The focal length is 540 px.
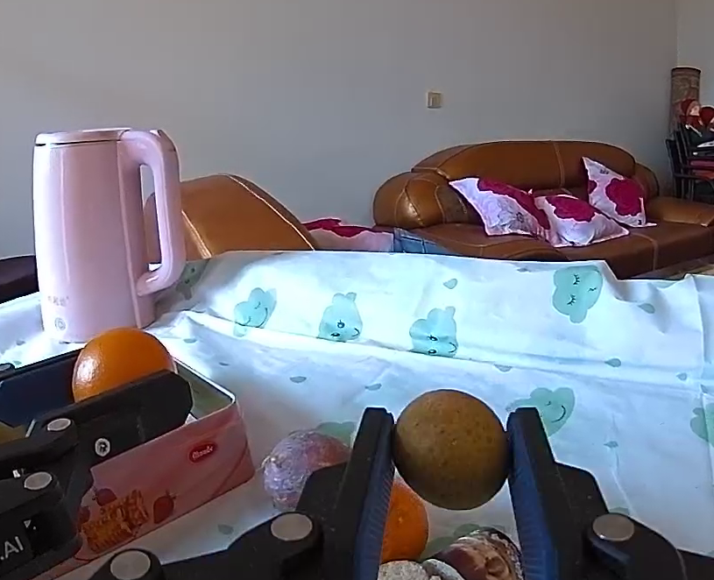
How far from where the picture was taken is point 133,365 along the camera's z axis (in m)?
0.160

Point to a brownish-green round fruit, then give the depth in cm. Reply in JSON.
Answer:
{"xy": [450, 450], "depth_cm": 10.6}

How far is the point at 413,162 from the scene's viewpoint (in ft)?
9.326

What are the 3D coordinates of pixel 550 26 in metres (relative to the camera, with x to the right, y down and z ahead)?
(1.216, -1.744, 3.067)

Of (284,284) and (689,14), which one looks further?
(689,14)

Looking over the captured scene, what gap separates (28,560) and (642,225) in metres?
3.164

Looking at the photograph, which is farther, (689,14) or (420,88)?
(689,14)

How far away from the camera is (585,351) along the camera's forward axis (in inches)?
15.29

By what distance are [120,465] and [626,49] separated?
14.001ft

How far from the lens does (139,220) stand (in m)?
0.548

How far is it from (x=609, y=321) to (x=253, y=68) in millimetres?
2353

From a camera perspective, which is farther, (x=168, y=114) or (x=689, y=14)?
(x=689, y=14)

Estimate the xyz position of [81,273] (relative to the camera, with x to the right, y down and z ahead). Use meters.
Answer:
(-0.292, -0.016, 0.513)

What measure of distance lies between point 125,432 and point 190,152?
2.392m

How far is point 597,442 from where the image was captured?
0.296m

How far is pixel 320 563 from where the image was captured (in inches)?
3.01

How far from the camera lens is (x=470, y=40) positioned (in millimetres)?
2840

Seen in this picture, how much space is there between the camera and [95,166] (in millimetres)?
494

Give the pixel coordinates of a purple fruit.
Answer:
(304, 463)
